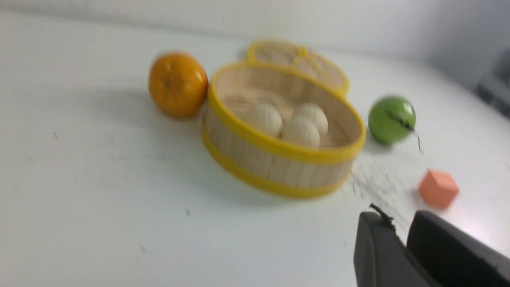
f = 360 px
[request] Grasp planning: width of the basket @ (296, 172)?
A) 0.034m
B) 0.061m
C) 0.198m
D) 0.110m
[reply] C
